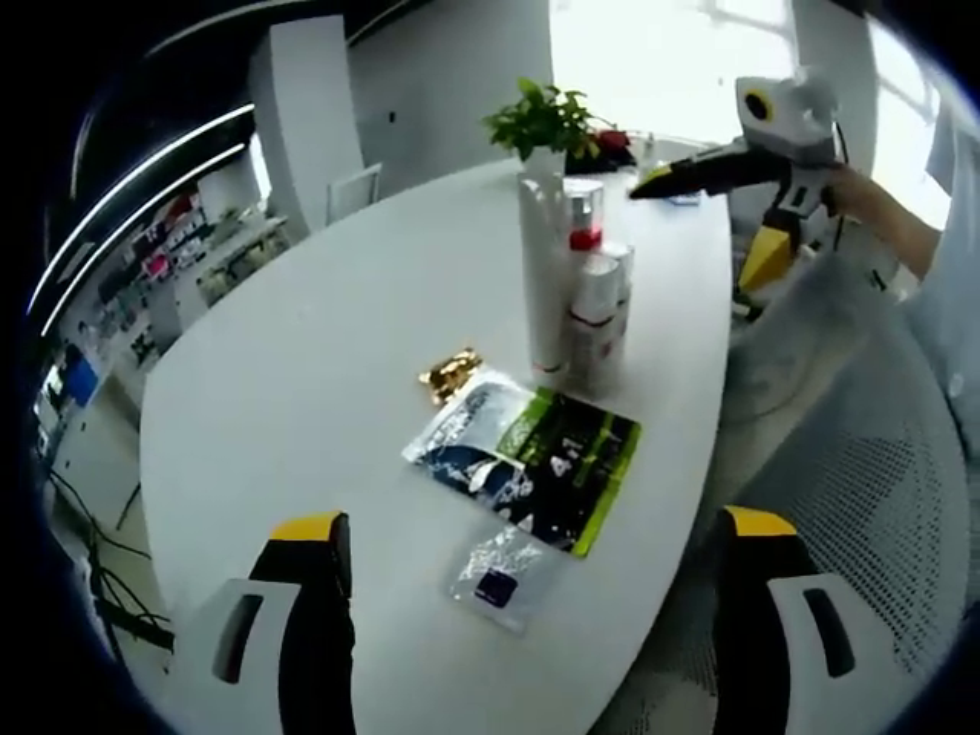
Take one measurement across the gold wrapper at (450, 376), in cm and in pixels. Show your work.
True size ~ 5.8 cm
Edges: (431, 389), (479, 357)
Size in pixels = sqrt((479 - 431)**2 + (389 - 357)**2) = 58 px
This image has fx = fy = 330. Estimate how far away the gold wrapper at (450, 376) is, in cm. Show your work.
Distance = focal length * true size / size in pixels = 330 * 5.8 / 58 = 33.0 cm
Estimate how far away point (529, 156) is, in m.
0.829
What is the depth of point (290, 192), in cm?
171.2
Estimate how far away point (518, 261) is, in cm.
48.0
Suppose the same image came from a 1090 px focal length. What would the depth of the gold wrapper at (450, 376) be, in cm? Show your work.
Distance = focal length * true size / size in pixels = 1090 * 5.8 / 58 = 109.0 cm
